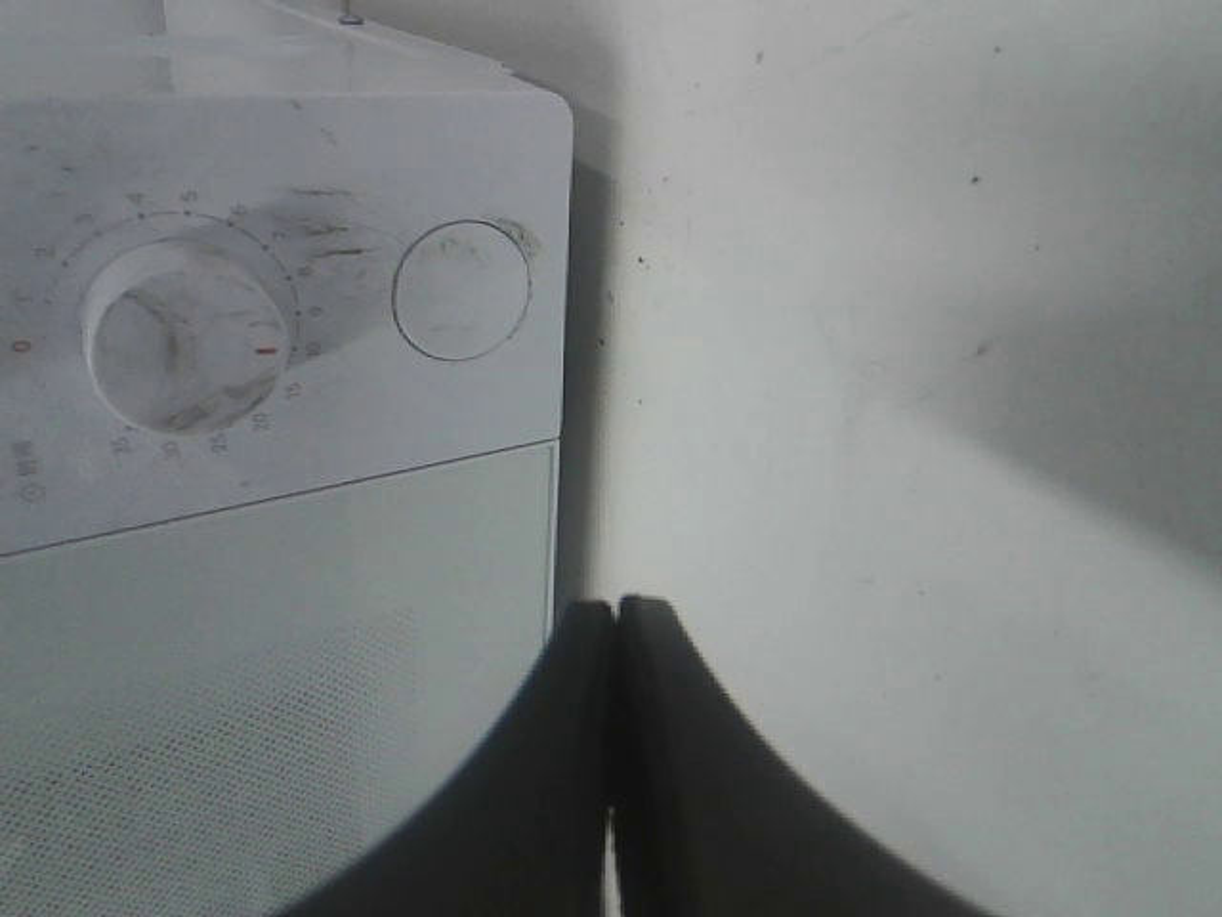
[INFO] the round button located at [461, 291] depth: 23.3 cm
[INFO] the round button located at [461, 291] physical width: 3.5 cm
